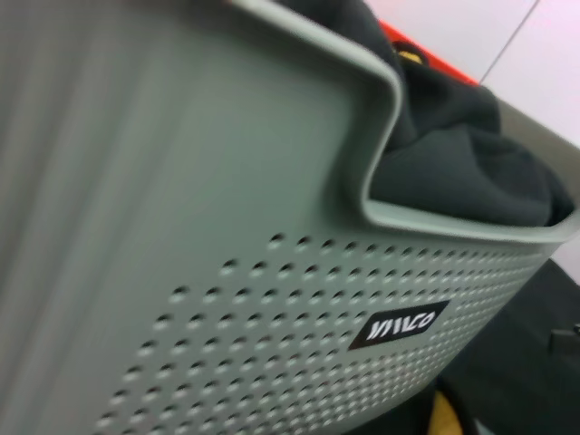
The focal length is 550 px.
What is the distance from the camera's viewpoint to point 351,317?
0.631 feet

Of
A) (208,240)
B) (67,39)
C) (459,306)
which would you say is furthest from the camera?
(459,306)

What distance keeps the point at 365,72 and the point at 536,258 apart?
0.697 ft

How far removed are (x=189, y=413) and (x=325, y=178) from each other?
0.285 ft

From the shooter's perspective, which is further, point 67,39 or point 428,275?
point 428,275

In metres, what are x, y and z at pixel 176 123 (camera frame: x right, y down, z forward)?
(-0.021, -0.019, 0.106)

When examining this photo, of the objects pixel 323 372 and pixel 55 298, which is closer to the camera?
pixel 55 298

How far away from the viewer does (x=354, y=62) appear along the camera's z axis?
4.35 inches

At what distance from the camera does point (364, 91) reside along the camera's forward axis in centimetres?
12.2

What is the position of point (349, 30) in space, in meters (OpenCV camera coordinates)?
(0.016, -0.047, 0.136)

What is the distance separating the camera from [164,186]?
4.48 inches

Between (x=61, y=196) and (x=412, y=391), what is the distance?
26.0cm

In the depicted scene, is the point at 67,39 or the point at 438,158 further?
the point at 438,158

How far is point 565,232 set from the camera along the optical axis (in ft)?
0.87

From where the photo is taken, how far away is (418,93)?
0.21 metres

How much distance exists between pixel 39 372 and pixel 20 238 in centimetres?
3.6

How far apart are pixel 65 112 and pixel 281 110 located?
0.04 meters

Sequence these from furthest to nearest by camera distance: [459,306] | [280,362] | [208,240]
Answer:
[459,306] → [280,362] → [208,240]

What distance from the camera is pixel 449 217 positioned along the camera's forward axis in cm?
18.4

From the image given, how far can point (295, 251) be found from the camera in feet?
0.49

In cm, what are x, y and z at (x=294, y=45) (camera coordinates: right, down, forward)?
(0.2, -3.3, 10.5)

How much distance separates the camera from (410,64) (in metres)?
0.21

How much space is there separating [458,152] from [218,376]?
0.342 ft
